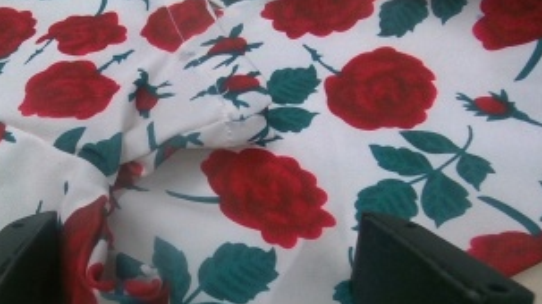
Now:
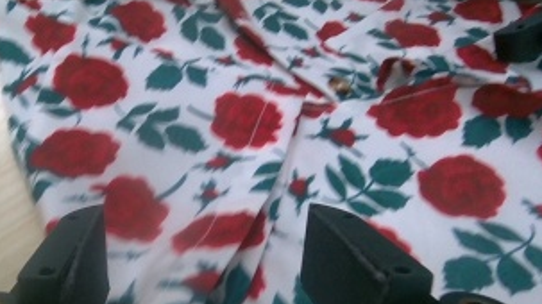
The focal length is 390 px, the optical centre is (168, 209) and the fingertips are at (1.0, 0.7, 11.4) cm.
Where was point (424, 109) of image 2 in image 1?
out of view
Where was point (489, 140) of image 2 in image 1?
[413, 23]
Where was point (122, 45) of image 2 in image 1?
out of view
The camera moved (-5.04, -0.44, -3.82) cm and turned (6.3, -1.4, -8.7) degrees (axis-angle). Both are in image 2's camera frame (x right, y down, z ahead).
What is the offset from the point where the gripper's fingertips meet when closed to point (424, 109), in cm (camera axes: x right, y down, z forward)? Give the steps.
Same point in image 1: out of view, so can't triangulate
Depth by eye ≈ 18.9 cm
Right of the camera ≈ 12.6 cm
Down from the camera ≈ -4.9 cm
Offset = (right, down, depth) − fingertips = (12.6, -4.9, 18.9) − (1.0, 0.7, 11.4) = (11.6, -5.6, 7.5) cm
Between the fingers? no
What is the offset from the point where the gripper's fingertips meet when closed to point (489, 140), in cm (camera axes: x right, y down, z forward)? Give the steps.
Same point in image 1: (413, 23)
Lens distortion: small
Without the rotation = (413, 23) rotated by (-6.3, 1.4, 8.7) degrees = (438, 109)
Disparity in x = 438 − 489 = -51 px
Pixels from centre = 438 − 168 = 270 px
Depth = (focal length × move right − pixels from centre × move ahead) ÷ disparity = (390 × (-5.04) − 270 × (-3.82)) ÷ (-51) = (-1965.6 − (-1031.4)) ÷ (-51) = -934.2 ÷ (-51) = 18.3 cm
Right of the camera ≈ 15.2 cm
Down from the camera ≈ -3.3 cm
Offset = (right, down, depth) − fingertips = (15.2, -3.3, 18.3) − (1.0, 0.7, 11.4) = (14.2, -4.0, 6.9) cm
Between the fingers? no
